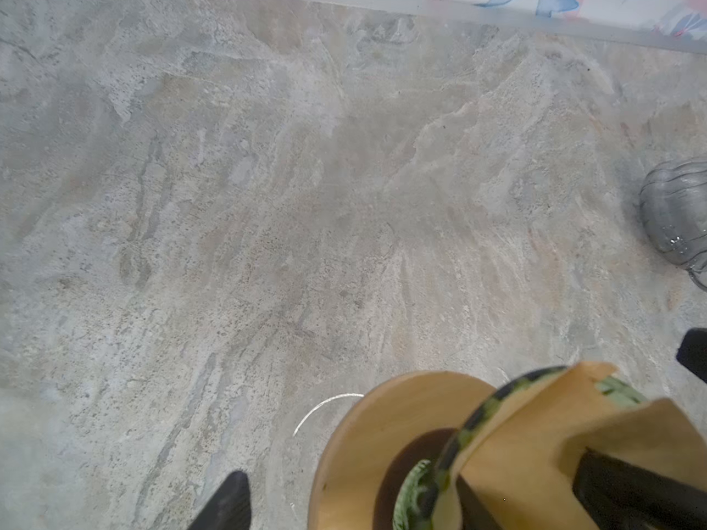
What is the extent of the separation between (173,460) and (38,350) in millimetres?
96

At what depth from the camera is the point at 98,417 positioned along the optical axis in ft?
0.677

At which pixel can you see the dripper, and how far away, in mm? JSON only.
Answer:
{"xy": [360, 454], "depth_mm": 129}

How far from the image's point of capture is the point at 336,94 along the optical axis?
12.12 inches

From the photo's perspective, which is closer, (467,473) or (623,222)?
(467,473)

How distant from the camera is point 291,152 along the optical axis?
0.283m

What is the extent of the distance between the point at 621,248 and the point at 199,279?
0.388 meters

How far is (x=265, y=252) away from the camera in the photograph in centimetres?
25.9

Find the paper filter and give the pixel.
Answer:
[541,435]

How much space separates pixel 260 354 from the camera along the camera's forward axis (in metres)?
0.242

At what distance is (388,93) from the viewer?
1.065ft

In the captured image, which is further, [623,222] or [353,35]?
[623,222]

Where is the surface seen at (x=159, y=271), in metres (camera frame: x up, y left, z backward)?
(-0.004, 0.125, -0.235)

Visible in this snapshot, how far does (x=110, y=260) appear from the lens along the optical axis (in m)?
0.228

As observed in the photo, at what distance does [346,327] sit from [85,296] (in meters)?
0.164

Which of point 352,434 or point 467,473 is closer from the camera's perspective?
point 467,473

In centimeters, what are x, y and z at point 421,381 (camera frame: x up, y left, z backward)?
(-4.3, -2.6, -14.3)

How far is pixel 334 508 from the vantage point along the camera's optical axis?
0.400 ft

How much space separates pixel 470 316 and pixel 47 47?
1.144 ft
